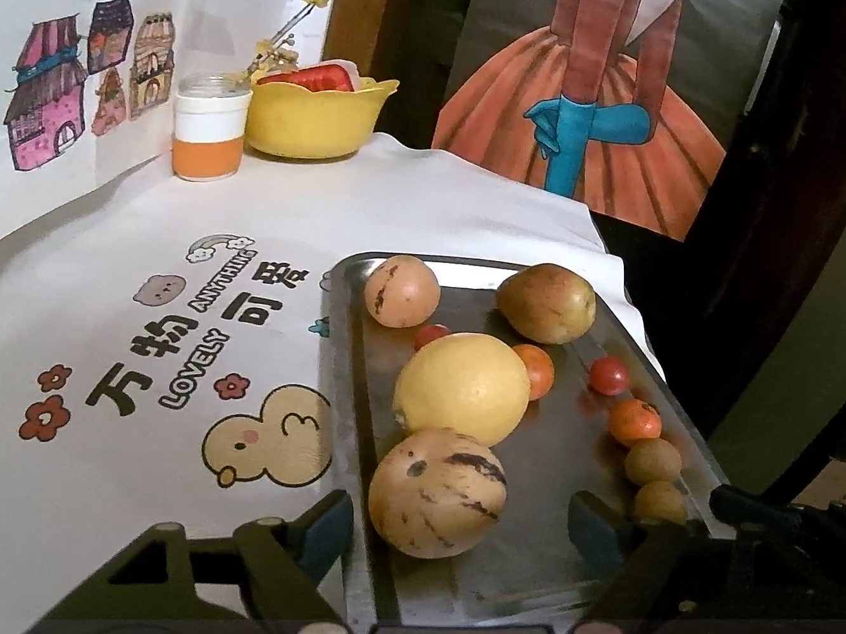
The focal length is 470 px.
Starting above the tan round fruit @ (x=436, y=493), does the gripper need to move right in the image to reach the orange-and-white jar? Format: JSON
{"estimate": "no"}
For the tan round fruit @ (x=436, y=493) and the orange-and-white jar to be equally far from the camera by moving only the orange-and-white jar, should the orange-and-white jar go toward the camera or away from the camera? Format: JSON
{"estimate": "toward the camera"}
If someone denied that the orange-and-white jar is farther from the camera than the tan round fruit @ (x=436, y=493), would they be wrong or right? Format: JSON
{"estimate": "wrong"}
After turning the printed photo 360 degrees, which side of the orange-and-white jar is the tan round fruit @ (x=436, y=493) on, right or left? Format: JSON
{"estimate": "right"}
